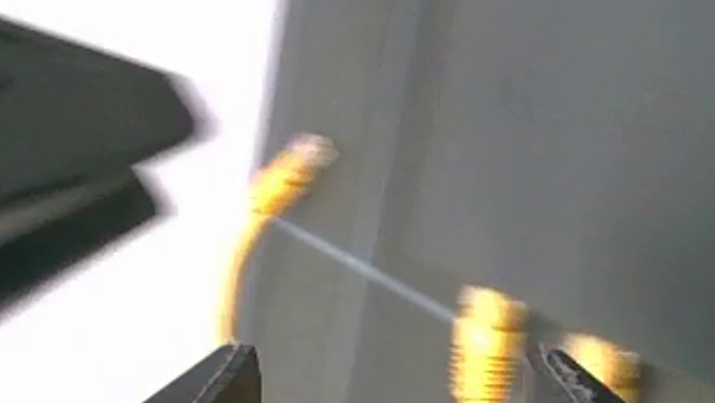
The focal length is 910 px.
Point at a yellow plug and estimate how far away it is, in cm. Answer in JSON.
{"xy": [489, 323], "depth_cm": 24.8}
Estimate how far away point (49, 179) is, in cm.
14.9
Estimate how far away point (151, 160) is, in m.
0.16
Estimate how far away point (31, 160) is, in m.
0.15
